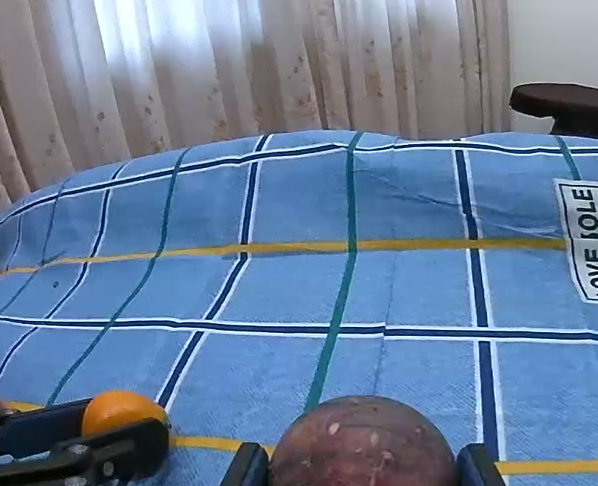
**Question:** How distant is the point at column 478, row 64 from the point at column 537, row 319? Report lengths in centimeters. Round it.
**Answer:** roughly 211 cm

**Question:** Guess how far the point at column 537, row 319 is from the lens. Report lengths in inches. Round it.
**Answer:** roughly 8 in

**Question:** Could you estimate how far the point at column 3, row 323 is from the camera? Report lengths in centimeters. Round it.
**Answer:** roughly 33 cm

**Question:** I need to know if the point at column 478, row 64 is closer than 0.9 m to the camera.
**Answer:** no

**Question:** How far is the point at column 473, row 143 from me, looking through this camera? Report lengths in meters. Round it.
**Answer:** roughly 0.30 m

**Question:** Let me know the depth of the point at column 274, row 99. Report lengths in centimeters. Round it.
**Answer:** roughly 139 cm

